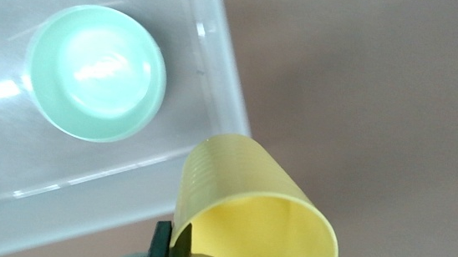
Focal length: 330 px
Input: ok so the bowl located at column 96, row 73 and the cup located at column 252, row 212, which one is further away from the camera in this shot
Output: The bowl
Input: Estimate the bowl located at column 96, row 73's real width, not how big it looks in the image. (Unit: centimeters)
Output: Approximately 12.9 centimetres
Input: How far are the cup located at column 252, row 212 and the bowl located at column 96, row 73 from each other, in centimeters?
Output: Approximately 21.3 centimetres
